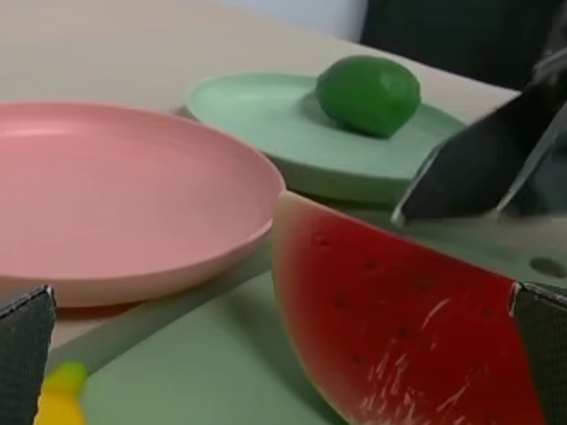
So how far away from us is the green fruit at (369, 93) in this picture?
45.5 cm.
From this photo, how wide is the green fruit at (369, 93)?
6.8 cm.
